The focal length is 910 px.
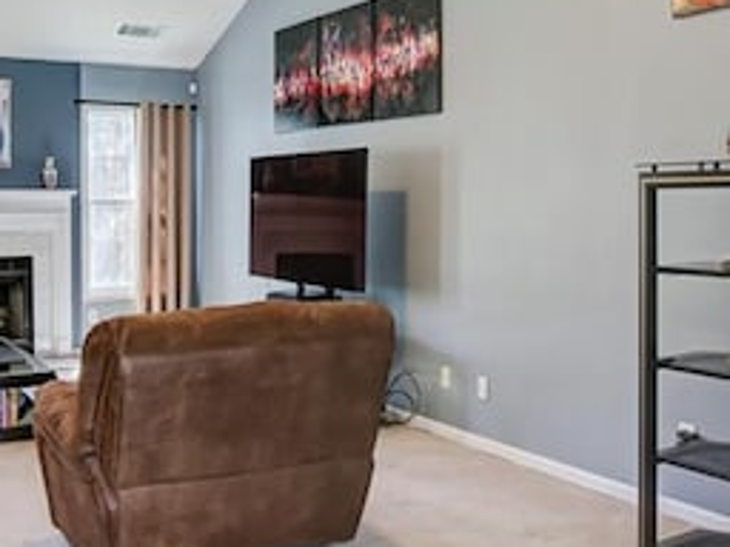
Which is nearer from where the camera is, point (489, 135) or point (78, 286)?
point (489, 135)

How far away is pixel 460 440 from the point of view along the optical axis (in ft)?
16.7

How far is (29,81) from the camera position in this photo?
24.0ft

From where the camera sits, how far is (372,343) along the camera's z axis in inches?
123

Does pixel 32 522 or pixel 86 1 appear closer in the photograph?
pixel 32 522

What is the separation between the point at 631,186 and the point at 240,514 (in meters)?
2.22

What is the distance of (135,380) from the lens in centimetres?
272

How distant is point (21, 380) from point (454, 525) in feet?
8.60

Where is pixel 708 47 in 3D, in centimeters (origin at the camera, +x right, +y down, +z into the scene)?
(138, -93, 376)

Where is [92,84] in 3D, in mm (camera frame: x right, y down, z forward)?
(-2344, -1630, 7560)

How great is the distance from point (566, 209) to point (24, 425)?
124 inches

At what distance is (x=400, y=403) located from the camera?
18.2 ft

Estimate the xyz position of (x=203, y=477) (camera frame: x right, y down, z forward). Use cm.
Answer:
(-53, 66, 299)

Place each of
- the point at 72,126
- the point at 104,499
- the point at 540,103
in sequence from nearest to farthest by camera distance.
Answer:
the point at 104,499 < the point at 540,103 < the point at 72,126

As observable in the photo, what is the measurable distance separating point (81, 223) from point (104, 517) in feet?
16.7

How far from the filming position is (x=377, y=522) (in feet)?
12.6

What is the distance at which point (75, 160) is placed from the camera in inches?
297

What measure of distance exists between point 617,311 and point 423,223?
4.73 feet

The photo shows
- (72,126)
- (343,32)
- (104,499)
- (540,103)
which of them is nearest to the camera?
(104,499)

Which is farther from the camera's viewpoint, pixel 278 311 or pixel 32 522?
pixel 32 522

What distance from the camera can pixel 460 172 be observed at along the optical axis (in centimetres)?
502

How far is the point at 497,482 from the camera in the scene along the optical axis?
4404 mm

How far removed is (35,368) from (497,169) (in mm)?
2873
